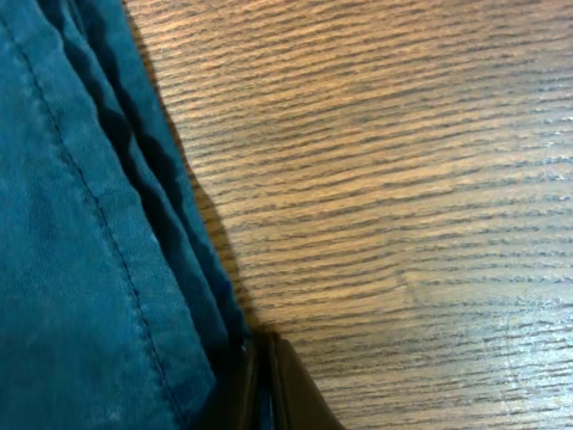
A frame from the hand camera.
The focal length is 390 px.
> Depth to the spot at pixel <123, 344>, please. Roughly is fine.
From where the picture was taken, the spot at pixel <123, 344> is about 10 cm away.
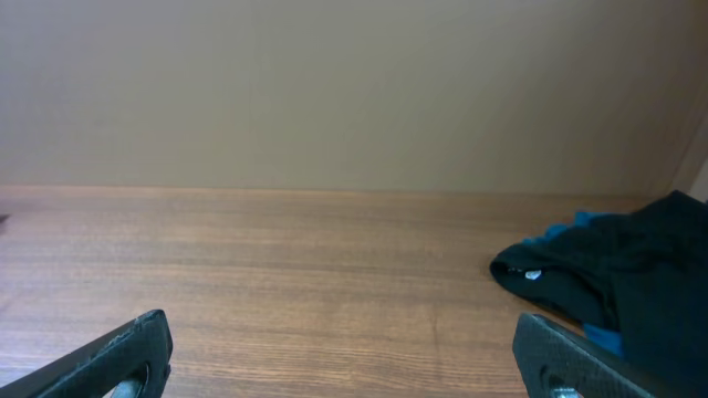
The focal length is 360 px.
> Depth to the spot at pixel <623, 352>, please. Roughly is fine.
From where the picture was taken, the spot at pixel <623, 352> is about 30 cm away.
